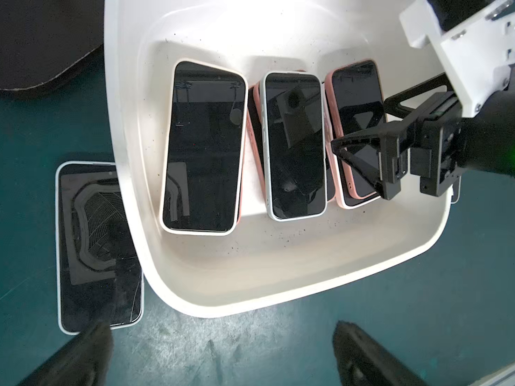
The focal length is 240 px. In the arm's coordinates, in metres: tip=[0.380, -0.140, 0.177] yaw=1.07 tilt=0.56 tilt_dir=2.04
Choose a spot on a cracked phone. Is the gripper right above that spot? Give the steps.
Cracked phone: pixel (97, 247)
Going straight down, the gripper lands at: (174, 257)
Gap right in the image ≈ -0.069 m
Gap up in the image ≈ 0.009 m
Image right, in the arm's axes = (cos(yaw), sin(yaw)) = (cos(1.07), sin(1.07)) = (0.480, 0.877)
Image up, in the arm's axes = (-sin(yaw), cos(yaw)) = (-0.877, 0.480)
Move = gap right × image right + gap up × image up = -0.069 × (0.480, 0.877) + 0.009 × (-0.877, 0.480) = (-0.041, -0.056) m
New position = tip + move = (0.380, -0.140) + (-0.041, -0.056) = (0.339, -0.196) m
Length of the move = √((-0.041)² + (-0.056)²) = 0.069 m
Lined up (within 0.02 m)? 0.069 ≥ 0.02, so no
